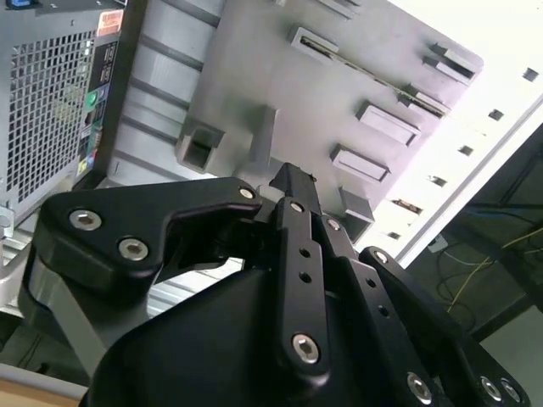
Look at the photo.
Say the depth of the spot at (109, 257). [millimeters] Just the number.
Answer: 68
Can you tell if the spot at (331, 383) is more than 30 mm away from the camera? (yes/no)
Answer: Yes.
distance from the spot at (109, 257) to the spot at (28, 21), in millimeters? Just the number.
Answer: 164
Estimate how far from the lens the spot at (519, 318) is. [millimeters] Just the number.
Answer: 1637
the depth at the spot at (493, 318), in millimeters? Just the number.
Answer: 1675
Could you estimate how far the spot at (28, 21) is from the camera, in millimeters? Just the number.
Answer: 164
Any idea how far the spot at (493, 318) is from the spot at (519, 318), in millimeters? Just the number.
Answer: 112
